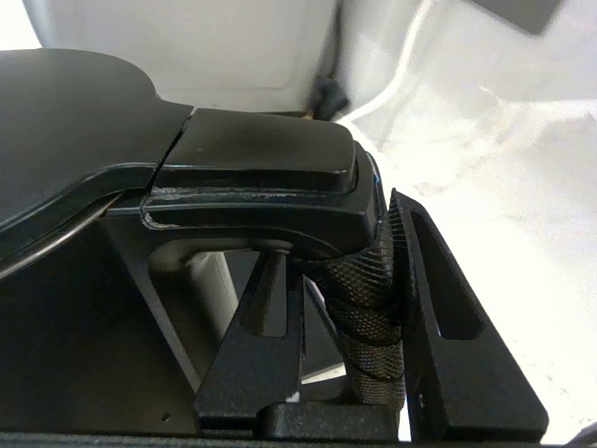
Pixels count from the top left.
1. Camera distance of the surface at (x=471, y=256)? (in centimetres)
46.9 centimetres
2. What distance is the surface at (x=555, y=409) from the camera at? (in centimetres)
38.7 centimetres
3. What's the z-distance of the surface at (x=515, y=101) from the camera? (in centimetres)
39.7 centimetres
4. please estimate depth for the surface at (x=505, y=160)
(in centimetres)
41.8 centimetres
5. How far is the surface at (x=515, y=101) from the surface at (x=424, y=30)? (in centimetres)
15.9 centimetres
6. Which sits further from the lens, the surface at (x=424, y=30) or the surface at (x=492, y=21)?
The surface at (x=424, y=30)
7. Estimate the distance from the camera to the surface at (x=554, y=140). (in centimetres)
36.9 centimetres
